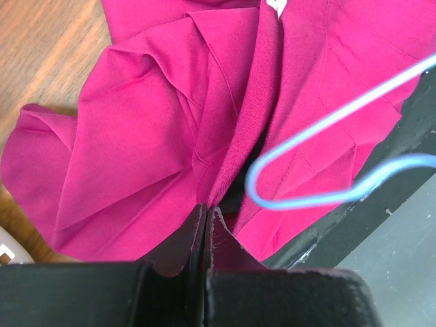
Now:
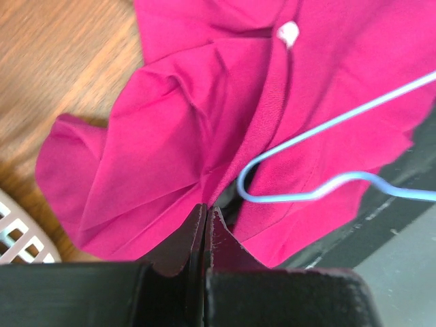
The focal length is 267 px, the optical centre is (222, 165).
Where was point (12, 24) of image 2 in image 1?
out of view
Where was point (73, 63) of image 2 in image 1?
[32, 50]
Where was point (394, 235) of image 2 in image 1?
[388, 215]
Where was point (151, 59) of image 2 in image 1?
[120, 38]
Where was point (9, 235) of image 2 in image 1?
out of view
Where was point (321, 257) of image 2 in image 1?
[316, 244]
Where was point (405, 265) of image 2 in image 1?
[401, 245]
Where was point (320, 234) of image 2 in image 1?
[314, 219]
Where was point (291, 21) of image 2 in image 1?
out of view
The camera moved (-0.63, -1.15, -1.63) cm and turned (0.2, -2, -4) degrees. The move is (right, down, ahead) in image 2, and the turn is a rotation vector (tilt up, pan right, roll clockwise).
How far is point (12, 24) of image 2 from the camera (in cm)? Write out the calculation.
Same point in image 1: out of view, so can't triangulate
Depth ≈ 22.0 cm
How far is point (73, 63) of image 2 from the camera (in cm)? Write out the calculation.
Same point in image 1: (32, 50)
Lens distortion: small
With the camera's turn undone = (32, 50) rotated by (-0.2, 2, 4) degrees = (54, 41)
Disparity in y = 41 − 63 = -22 px
Pixels from centre = 41 − 165 = -124 px
Depth = (focal length × move down − pixels from centre × move ahead) / disparity = (267 × (-1.15) − (-124) × (-1.63)) / (-22) = (-307.05 − 202.12) / (-22) = -509.17 / (-22) = 23.1 cm
